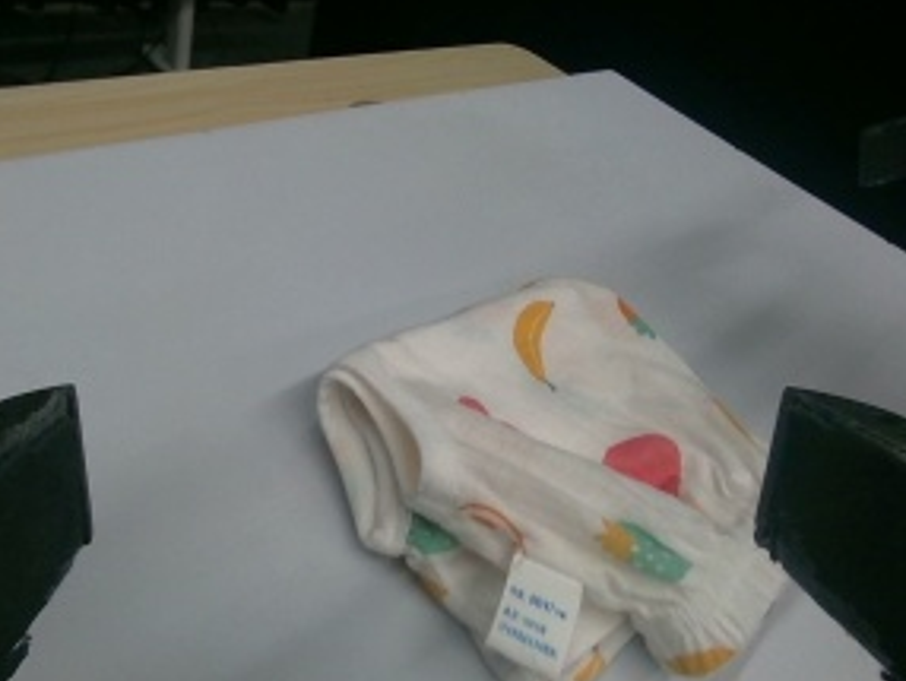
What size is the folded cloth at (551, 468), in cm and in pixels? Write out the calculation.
True size ≈ 13.2 cm
Edges: (490, 303), (619, 650)
Apparent size = √((619 − 490)² + (650 − 303)²) = 370 px
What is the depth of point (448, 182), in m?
0.374
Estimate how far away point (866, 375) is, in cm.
34.8
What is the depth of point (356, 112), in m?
0.404
